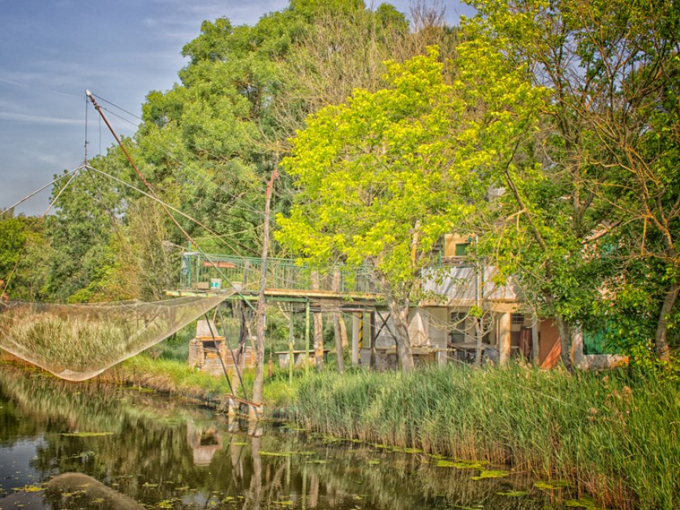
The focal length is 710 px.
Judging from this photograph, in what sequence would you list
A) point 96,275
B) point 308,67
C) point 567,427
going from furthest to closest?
point 96,275
point 308,67
point 567,427

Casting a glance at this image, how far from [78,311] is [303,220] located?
641 centimetres

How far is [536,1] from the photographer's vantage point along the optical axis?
14.3 meters

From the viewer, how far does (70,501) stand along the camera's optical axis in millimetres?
10955

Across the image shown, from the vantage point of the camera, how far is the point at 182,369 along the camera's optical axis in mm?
23066

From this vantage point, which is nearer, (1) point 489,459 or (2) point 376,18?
(1) point 489,459

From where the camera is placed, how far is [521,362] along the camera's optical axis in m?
14.1

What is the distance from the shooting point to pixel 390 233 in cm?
1802

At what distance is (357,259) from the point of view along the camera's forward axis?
17.8m

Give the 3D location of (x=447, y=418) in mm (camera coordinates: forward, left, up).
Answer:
(14284, -2138, -3262)

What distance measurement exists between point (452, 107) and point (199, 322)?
41.0ft

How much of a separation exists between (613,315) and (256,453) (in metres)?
7.70

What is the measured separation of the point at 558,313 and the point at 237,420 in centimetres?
868

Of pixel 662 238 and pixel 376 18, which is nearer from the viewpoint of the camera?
pixel 662 238

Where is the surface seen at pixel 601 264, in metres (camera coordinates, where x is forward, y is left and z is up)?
(14.14, -5.12, -0.18)

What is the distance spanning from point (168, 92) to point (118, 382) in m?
15.3

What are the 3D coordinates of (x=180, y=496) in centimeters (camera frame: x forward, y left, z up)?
(1175, 266, -402)

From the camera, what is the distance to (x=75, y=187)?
120 feet

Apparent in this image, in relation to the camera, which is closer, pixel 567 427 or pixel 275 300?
pixel 567 427

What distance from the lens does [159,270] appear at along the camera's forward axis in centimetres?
2896

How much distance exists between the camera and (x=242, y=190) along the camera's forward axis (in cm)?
2940

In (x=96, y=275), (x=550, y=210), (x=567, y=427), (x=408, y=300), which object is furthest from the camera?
(x=96, y=275)

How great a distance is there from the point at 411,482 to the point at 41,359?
867 centimetres
